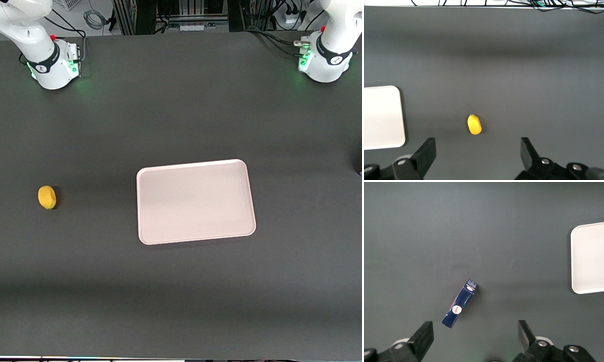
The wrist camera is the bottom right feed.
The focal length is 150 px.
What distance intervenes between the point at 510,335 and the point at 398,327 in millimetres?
502

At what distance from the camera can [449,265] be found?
0.590 metres

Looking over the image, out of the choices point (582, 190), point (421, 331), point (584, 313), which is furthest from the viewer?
point (584, 313)

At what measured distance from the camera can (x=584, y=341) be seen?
0.644 metres

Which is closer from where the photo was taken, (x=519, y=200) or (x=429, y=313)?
(x=519, y=200)

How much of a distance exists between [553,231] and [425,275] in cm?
53.8

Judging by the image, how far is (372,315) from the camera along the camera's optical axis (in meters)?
0.635

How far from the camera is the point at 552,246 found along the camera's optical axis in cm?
56.6

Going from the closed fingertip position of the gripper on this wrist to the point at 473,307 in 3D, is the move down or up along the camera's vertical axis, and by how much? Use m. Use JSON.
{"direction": "down", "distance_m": 0.093}

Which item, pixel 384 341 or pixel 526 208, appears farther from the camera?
pixel 384 341

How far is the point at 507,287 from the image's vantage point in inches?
23.80

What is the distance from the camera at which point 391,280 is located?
603mm

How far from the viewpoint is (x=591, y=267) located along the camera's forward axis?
0.582 meters

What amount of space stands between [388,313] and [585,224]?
0.890 meters

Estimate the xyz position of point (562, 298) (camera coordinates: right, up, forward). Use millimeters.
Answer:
(324, -101, 606)

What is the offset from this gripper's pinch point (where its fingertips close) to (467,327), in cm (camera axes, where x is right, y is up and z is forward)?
(-6.3, -18.4, 48.0)

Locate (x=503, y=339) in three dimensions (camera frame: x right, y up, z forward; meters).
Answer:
(0.084, -0.298, 0.653)

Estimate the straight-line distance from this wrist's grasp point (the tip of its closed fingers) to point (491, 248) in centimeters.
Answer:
44.0

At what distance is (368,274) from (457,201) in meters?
0.476

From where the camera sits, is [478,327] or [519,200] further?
[478,327]

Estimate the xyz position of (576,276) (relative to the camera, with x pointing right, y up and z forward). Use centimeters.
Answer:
(37.5, -1.3, 59.1)

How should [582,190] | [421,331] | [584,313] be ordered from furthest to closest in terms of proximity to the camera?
1. [584,313]
2. [582,190]
3. [421,331]

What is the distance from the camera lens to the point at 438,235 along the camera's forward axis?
1.862ft

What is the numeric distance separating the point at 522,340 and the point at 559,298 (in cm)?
55.7

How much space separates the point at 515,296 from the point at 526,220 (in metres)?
0.309

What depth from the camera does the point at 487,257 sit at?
0.582 meters

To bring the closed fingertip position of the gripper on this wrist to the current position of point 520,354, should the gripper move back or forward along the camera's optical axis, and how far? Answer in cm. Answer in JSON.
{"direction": "back", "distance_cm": 7.4}
